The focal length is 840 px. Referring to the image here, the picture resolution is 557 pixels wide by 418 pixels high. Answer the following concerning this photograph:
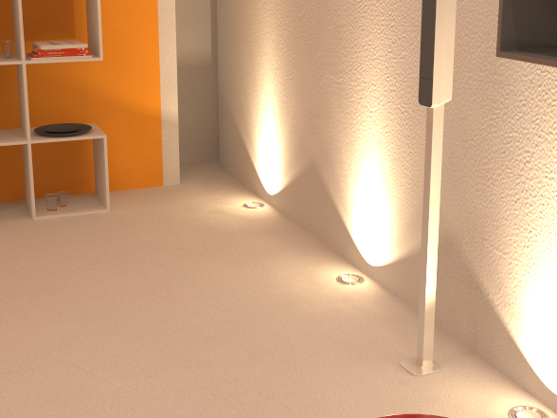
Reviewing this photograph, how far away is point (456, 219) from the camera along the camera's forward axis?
2899 mm

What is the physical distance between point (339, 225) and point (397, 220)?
533 millimetres

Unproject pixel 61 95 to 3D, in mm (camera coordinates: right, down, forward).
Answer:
(-1191, -623, 4568)

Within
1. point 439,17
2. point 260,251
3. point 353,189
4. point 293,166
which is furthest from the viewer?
point 293,166

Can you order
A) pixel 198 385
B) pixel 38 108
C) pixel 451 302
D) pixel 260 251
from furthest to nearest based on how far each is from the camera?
pixel 38 108, pixel 260 251, pixel 451 302, pixel 198 385

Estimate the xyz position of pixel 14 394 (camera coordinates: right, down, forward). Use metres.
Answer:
(-0.81, 0.57, 2.62)

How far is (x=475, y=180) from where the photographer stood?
277cm

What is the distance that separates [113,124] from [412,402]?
2738 mm

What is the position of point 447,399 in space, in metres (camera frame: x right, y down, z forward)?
(0.51, 0.58, 2.60)

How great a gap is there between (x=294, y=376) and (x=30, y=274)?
55.6 inches

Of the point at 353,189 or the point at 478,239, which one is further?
the point at 353,189

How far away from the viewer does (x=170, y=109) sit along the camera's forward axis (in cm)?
482

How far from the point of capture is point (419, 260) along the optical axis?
316 cm

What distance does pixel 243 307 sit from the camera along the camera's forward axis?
3.26 meters

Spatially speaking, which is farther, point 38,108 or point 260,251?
point 38,108

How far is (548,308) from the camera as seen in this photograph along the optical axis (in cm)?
250

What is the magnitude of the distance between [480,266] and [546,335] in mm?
351

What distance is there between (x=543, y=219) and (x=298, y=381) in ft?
2.98

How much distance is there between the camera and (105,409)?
8.34 feet

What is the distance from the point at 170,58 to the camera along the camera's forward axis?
4.74 meters

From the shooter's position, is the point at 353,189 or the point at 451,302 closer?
the point at 451,302

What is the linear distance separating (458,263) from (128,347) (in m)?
1.17

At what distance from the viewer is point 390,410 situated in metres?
2.54
